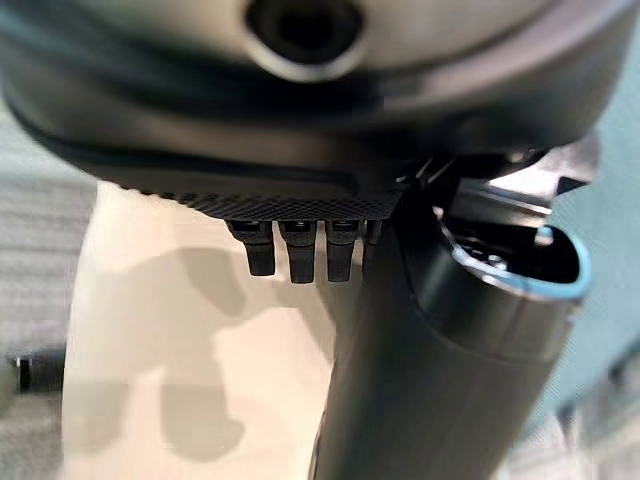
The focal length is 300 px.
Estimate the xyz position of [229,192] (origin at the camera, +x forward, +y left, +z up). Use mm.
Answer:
(68, 24, 13)

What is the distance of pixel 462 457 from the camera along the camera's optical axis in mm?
74

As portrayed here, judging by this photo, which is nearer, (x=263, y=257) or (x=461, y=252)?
(x=461, y=252)

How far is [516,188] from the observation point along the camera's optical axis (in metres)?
0.06

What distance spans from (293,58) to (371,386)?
0.249 ft

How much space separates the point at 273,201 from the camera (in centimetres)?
7.6

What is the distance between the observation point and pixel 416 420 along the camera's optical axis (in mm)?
73

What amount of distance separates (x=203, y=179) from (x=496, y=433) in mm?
85

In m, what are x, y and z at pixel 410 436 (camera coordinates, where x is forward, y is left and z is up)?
(0.075, -0.019, -0.046)

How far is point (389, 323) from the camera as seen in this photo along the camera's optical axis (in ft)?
0.24

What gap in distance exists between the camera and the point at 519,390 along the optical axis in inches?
2.48

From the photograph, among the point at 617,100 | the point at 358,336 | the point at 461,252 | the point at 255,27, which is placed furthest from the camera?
the point at 617,100

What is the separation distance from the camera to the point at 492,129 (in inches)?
2.02

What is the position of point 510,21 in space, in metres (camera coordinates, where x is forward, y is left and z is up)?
(0.039, -0.022, 0.029)

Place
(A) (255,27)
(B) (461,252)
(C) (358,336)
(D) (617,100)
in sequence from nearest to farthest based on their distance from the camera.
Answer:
1. (A) (255,27)
2. (B) (461,252)
3. (C) (358,336)
4. (D) (617,100)

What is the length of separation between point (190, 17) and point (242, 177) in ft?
0.09

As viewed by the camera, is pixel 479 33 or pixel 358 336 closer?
pixel 479 33

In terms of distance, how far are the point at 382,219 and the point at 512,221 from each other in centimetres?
3.3

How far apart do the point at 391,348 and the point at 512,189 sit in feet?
0.14

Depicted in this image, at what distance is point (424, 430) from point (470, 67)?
0.246 ft

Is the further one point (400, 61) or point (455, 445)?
point (455, 445)

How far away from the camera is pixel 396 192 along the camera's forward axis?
71 mm

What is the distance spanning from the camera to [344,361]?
0.10m
